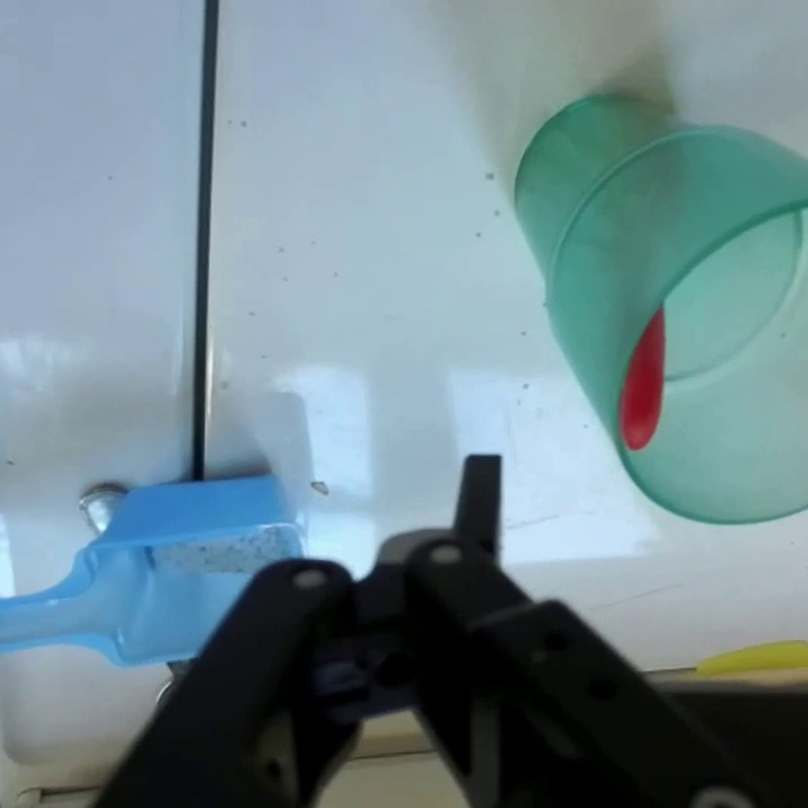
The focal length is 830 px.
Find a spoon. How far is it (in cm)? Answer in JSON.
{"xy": [643, 387], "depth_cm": 18.3}
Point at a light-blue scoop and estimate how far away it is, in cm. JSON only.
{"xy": [156, 599], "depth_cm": 34.3}
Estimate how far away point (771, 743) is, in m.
0.087
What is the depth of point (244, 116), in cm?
26.4
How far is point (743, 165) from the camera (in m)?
0.195
